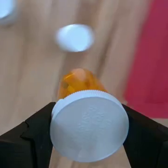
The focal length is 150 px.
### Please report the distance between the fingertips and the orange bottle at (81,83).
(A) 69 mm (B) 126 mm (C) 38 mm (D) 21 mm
D

